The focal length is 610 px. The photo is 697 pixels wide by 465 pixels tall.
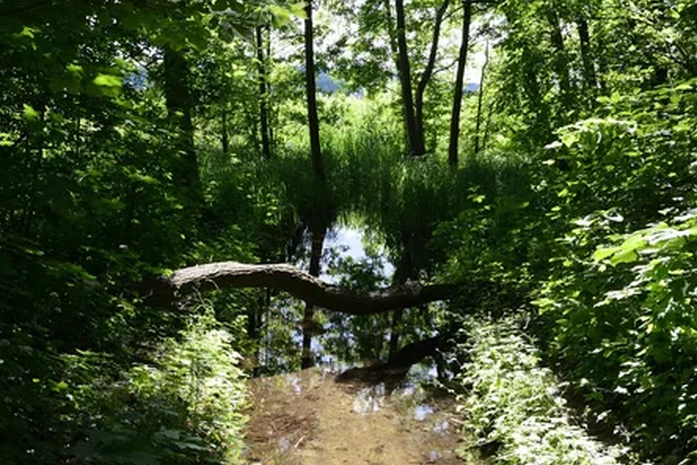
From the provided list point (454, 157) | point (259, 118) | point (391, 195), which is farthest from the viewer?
point (259, 118)

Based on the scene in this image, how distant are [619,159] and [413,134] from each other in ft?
41.6

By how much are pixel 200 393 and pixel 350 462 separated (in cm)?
128

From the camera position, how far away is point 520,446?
3.84m

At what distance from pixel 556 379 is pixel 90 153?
156 inches

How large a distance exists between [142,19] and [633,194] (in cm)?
345

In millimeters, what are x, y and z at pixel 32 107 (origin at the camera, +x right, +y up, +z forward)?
(-1821, 719, 3461)

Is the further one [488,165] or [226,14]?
[488,165]

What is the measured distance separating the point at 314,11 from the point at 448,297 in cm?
1083

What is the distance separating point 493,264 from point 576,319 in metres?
3.61

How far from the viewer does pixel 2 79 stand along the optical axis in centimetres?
272

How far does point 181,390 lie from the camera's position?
406 centimetres

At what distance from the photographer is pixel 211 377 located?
14.4 feet

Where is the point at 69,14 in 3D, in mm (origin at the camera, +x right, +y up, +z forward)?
(-1012, 789, 2185)

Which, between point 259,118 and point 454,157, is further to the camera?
point 259,118

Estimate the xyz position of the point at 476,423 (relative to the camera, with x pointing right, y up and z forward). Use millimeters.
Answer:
(1021, -1523, 4875)

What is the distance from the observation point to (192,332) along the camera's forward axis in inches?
200

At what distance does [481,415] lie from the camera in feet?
15.9

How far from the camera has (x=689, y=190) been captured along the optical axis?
11.8 ft

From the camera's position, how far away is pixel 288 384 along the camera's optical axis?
6.06 m

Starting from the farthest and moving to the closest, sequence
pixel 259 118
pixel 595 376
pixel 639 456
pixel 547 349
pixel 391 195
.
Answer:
pixel 259 118 → pixel 391 195 → pixel 547 349 → pixel 595 376 → pixel 639 456

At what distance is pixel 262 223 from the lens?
10732mm

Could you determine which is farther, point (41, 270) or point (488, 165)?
point (488, 165)
